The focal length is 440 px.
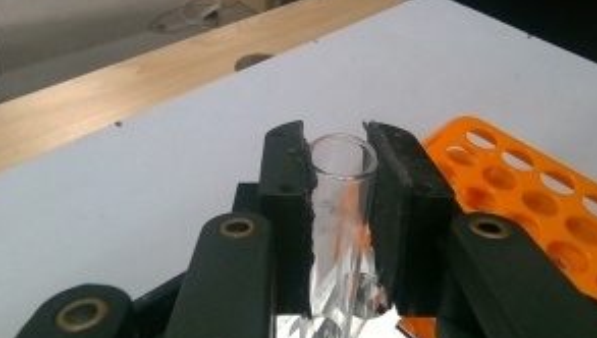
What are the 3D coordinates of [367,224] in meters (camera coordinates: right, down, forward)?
(0.014, 0.012, 0.094)

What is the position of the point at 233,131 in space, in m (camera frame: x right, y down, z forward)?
(-0.047, -0.027, 0.314)

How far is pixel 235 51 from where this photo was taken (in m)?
0.430

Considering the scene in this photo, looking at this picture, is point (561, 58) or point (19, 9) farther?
point (19, 9)

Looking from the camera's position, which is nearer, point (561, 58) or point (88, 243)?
point (88, 243)

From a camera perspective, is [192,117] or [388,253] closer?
[388,253]

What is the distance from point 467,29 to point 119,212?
38.7cm

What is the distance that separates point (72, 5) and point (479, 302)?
216.5 cm

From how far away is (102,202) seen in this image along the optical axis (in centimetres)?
25.8

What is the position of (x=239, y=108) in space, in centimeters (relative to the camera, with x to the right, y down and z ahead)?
(-4.5, -4.6, 33.3)

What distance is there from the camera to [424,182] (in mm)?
79

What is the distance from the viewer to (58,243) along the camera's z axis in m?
0.236

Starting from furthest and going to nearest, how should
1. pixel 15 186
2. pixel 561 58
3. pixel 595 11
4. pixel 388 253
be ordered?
pixel 595 11
pixel 561 58
pixel 15 186
pixel 388 253

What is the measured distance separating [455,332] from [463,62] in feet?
1.250

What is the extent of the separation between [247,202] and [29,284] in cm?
18.7

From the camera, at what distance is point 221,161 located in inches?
11.42

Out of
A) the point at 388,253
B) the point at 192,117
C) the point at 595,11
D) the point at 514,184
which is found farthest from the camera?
the point at 595,11

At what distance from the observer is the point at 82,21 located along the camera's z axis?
1742 mm

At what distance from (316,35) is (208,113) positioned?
0.191m

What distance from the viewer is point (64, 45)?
5.250 ft

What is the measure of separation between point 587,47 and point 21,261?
1.133 meters

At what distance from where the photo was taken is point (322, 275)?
0.324ft

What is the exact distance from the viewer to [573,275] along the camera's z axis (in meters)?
0.194
